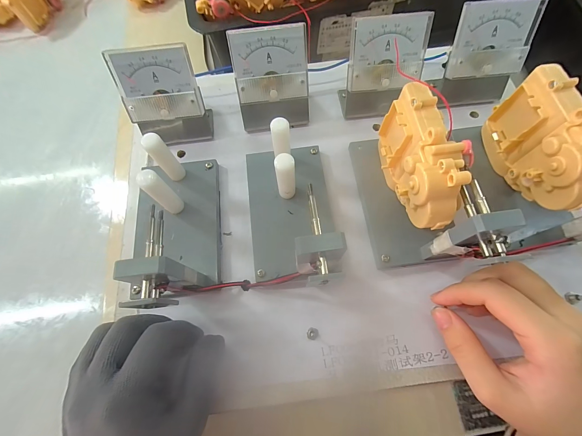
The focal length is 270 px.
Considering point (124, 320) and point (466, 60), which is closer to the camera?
point (124, 320)

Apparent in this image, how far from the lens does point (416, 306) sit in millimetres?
210

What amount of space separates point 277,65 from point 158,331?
227 millimetres

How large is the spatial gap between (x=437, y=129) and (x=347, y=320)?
15.1 cm

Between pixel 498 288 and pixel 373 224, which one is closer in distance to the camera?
pixel 498 288

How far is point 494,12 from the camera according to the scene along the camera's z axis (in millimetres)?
223

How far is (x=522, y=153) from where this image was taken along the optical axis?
0.213m

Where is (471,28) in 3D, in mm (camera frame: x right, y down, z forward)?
(153, -161, 229)

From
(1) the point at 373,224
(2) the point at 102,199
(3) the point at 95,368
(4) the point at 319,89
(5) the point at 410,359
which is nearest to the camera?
(3) the point at 95,368

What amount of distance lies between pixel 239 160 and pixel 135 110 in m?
0.098

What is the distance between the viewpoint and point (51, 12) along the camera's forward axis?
444 millimetres

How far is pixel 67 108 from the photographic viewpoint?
374 mm

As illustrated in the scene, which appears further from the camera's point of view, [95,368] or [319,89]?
[319,89]

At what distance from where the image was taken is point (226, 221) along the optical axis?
0.791ft

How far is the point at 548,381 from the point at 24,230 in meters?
0.491

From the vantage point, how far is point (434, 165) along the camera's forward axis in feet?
0.546

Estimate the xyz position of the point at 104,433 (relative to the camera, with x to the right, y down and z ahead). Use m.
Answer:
(-0.100, 0.115, 0.144)

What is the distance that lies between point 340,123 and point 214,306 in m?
0.210

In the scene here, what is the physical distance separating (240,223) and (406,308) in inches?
6.01

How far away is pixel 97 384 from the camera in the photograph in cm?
15.1

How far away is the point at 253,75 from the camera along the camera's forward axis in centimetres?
23.6

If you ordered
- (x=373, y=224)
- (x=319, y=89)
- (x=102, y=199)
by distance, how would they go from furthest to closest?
1. (x=102, y=199)
2. (x=319, y=89)
3. (x=373, y=224)

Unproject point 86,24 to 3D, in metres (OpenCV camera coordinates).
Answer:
(-0.331, -0.314, 0.438)
